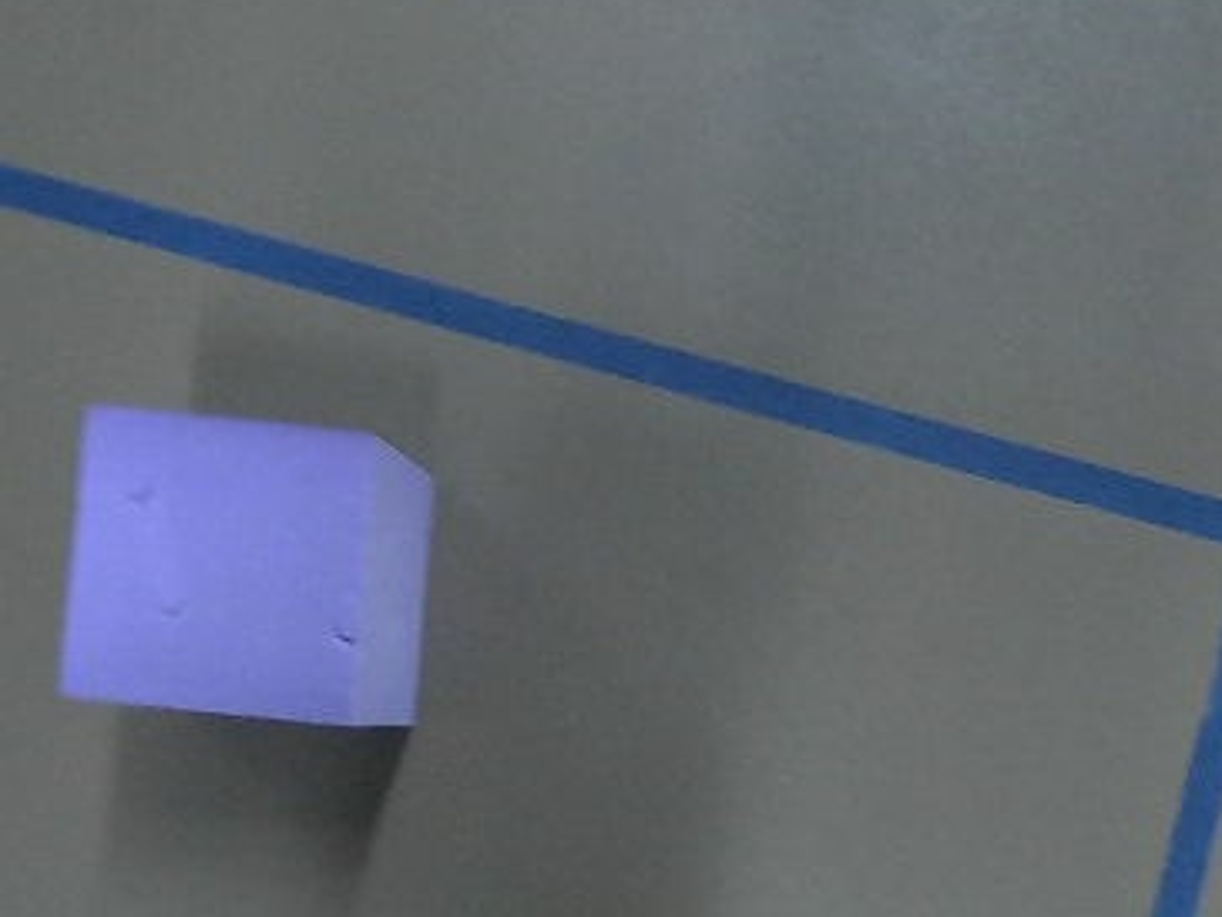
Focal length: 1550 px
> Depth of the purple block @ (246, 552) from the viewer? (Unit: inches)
12.6 inches, roughly.
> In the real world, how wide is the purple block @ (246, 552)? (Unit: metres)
Something like 0.076 metres.
